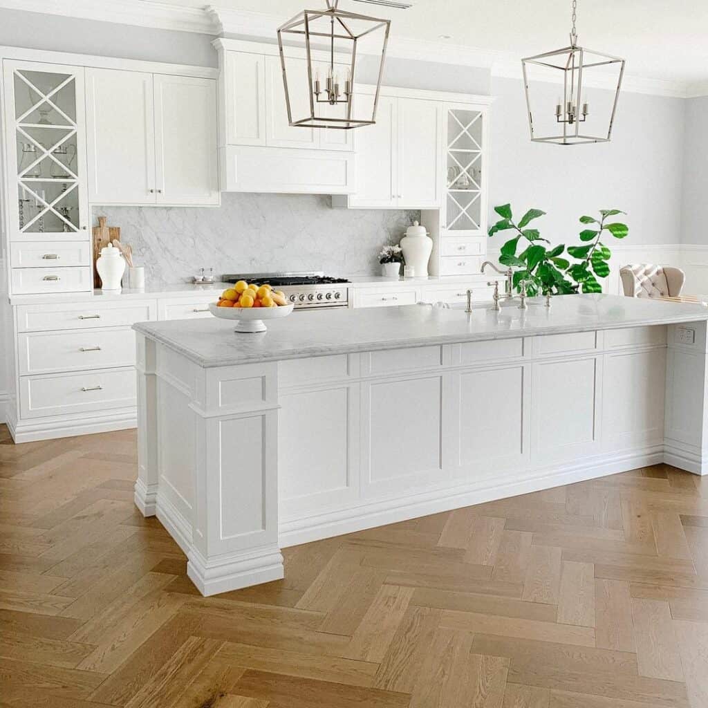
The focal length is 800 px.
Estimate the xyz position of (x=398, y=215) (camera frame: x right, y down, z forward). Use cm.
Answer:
(39, -122, 703)

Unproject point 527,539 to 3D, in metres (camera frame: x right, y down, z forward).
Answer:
(0.76, 0.81, 3.49)

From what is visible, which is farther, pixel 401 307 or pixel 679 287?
pixel 679 287

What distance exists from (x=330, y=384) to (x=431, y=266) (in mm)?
3732

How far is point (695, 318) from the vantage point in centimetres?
428

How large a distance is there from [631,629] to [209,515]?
1541mm

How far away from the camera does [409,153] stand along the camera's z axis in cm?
654

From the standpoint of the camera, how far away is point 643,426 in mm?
4500

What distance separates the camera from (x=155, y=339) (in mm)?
3482

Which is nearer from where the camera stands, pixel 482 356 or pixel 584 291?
pixel 482 356

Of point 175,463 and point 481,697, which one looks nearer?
point 481,697

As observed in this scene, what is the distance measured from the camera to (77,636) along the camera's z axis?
265 centimetres

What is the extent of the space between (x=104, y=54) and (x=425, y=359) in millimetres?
3325

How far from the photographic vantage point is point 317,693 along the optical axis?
7.73ft

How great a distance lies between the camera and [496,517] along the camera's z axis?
3738 millimetres

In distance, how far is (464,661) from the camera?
99.6 inches

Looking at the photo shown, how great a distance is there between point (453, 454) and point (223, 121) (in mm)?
3124

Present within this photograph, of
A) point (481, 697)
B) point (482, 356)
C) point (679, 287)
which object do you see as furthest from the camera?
point (679, 287)

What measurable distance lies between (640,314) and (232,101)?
316 centimetres

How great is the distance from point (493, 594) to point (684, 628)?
2.16 ft

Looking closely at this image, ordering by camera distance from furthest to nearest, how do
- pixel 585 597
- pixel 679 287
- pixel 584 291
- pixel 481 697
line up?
pixel 679 287, pixel 584 291, pixel 585 597, pixel 481 697

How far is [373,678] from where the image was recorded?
2.44m

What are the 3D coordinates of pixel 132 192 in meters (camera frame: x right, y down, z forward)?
(-1.51, -1.10, 5.47)
